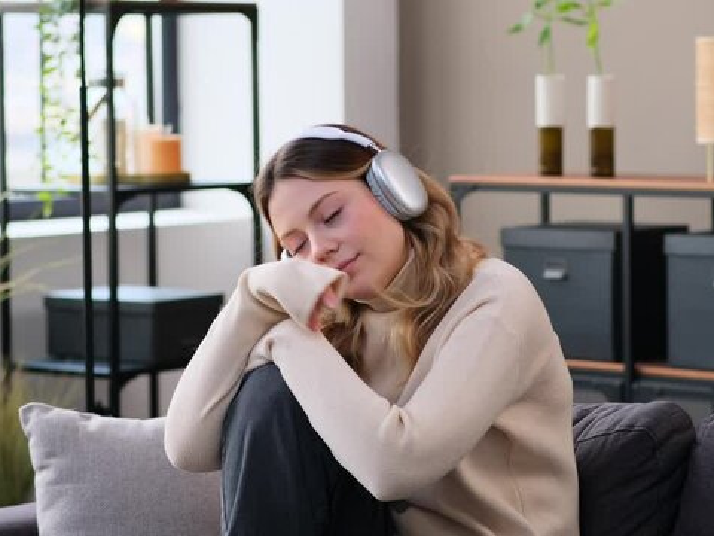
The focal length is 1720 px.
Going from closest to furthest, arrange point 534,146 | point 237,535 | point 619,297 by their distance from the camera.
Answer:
point 237,535 < point 619,297 < point 534,146

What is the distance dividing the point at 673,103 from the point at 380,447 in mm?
2981

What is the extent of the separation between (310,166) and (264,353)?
266 mm

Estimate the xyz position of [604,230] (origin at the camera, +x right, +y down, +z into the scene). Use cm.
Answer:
(63, -10, 438)

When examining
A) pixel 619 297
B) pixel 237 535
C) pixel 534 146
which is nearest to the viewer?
pixel 237 535

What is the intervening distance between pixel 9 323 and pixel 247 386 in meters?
2.60

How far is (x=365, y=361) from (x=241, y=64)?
3293mm

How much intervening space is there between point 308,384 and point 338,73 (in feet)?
10.7

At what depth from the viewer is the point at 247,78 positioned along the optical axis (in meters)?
5.60

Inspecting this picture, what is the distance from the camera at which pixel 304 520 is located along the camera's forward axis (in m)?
2.17

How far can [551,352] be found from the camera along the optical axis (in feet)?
7.72

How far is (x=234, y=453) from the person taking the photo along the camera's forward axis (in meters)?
2.23

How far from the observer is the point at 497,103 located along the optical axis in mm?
5333

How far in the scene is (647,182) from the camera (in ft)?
14.2

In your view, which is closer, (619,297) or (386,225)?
(386,225)

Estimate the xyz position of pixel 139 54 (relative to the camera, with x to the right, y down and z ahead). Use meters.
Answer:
(-0.71, -0.70, 5.63)

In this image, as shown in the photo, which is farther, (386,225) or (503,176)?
(503,176)

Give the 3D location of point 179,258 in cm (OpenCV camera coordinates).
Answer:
(-56, -3, 539)

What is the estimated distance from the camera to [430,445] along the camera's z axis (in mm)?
2173

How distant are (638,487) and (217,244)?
127 inches

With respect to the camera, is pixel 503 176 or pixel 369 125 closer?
pixel 503 176

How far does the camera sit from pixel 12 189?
471 centimetres

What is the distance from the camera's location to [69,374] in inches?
185
